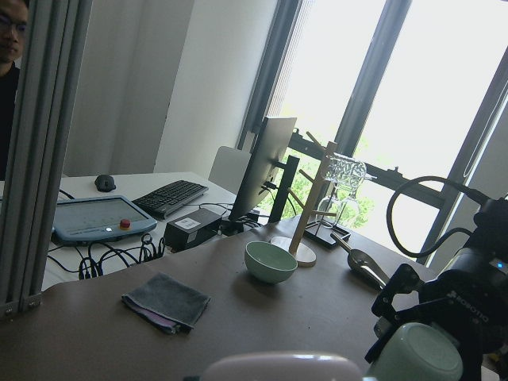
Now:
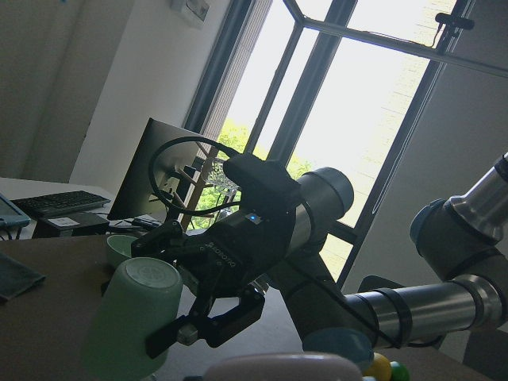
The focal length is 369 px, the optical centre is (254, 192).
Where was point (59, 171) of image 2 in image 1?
[146, 154]
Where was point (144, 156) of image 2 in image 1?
[259, 157]
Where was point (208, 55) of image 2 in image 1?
[273, 17]
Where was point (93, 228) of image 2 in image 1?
[211, 226]
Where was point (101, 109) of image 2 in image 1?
[179, 90]
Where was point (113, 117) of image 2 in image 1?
[190, 97]
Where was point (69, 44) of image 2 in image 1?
[141, 26]
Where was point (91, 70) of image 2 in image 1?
[166, 51]
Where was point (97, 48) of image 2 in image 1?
[169, 27]
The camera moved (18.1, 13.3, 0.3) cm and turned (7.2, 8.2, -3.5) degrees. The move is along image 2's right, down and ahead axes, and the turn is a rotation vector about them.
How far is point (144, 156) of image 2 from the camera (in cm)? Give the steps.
Match in image 1: (259, 157)
Lens distortion: small
Without the rotation = (259, 157) rotated by (-7.2, -8.2, 3.5) degrees = (207, 202)
Shift in x = 207 - 144 = 63 px
Pixels from centre = 207 - 254 = -47 px
Depth = (focal length · move right - pixels from centre · move ahead) / shift = (369 · 18.1 - (-47) · 0.3) / 63 = (6678.9 - (-14.1)) / 63 = 6693 / 63 = 106.2 cm
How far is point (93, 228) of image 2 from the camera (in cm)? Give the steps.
Match in image 1: (211, 226)
Lens distortion: small
Without the rotation = (211, 226) rotated by (-7.2, -8.2, 3.5) degrees = (151, 271)
Shift in x = 151 - 93 = 58 px
Pixels from centre = 151 - 254 = -103 px
Depth = (focal length · move right - pixels from centre · move ahead) / shift = (369 · 18.1 - (-103) · 0.3) / 58 = (6678.9 - (-30.9)) / 58 = 6709.8 / 58 = 115.7 cm
